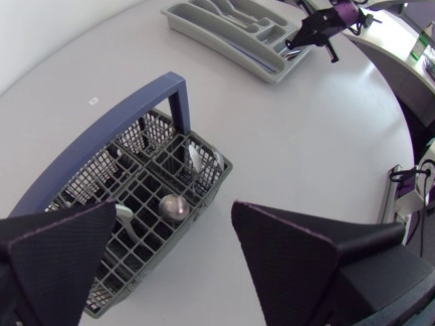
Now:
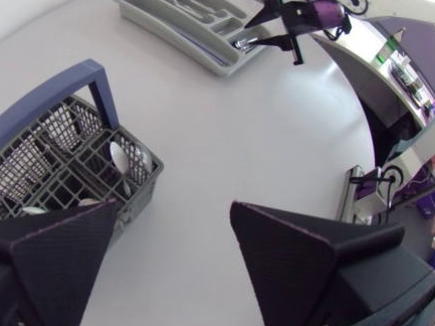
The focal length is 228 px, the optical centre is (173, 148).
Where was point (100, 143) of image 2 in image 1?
[175, 146]
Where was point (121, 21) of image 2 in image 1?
[170, 33]
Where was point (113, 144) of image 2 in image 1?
[190, 147]
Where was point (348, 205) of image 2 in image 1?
[389, 204]
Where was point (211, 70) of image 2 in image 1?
[261, 78]
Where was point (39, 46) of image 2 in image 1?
[93, 58]
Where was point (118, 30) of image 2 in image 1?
[168, 42]
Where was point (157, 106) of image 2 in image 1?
[214, 113]
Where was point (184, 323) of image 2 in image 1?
[239, 316]
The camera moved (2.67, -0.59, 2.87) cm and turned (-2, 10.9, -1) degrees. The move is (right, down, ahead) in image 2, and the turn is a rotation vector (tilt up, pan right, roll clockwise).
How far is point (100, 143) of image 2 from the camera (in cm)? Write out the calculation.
In image 1: (175, 146)
Lens distortion: small
Corrected for the turn = (175, 146) rotated by (2, -10.9, 1) degrees = (131, 138)
Disparity in x = 131 - 100 = 31 px
Pixels from centre = 131 - 173 = -42 px
Depth = (focal length · move right - pixels from centre · move ahead) / disparity = (228 · 2.67 - (-42) · 2.87) / 31 = (608.76 - (-120.54)) / 31 = 729.3 / 31 = 23.5 cm
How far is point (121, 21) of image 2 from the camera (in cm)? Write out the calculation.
In image 1: (170, 33)
Lens distortion: too large to triangulate
Depth by eye ≈ 50.8 cm
